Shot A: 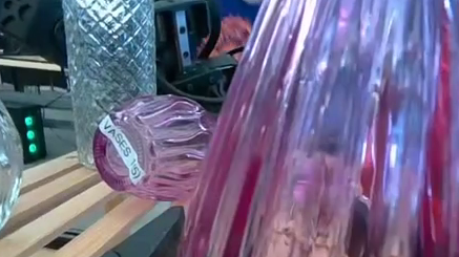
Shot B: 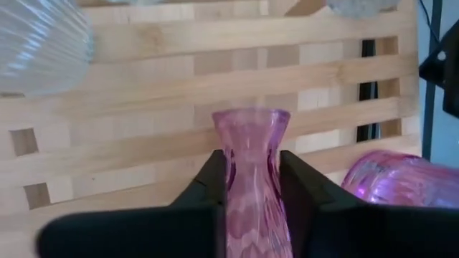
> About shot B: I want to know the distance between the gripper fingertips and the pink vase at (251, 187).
1.3 cm
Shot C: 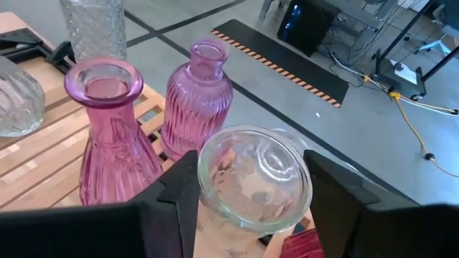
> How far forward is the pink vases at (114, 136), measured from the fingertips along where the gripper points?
3.2 cm
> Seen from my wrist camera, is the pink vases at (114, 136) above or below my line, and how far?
up 0.3 cm
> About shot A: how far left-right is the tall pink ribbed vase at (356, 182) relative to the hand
right 0.6 cm
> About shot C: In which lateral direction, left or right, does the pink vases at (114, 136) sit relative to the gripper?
left
